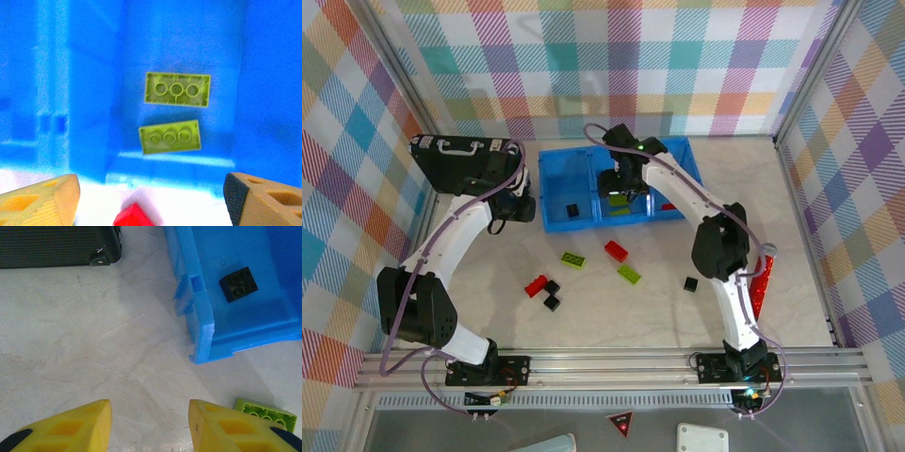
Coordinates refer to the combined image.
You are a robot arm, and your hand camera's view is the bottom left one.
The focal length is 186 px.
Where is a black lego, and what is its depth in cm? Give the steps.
Location: (238, 283)
Endpoints: (233, 272), (243, 296)
Span in the image = sqrt((243 - 233)^2 + (296 - 272)^2) = 26 px
True span ≈ 3.1 cm
Distance = focal length * true span / span in the image = 186 * 3.1 / 26 = 22.2 cm
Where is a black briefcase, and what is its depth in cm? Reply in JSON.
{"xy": [56, 245], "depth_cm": 18.2}
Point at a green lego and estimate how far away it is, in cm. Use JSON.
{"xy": [267, 412], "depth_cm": 22.2}
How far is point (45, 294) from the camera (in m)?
0.25
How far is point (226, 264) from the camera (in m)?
0.24
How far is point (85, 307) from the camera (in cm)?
24.9
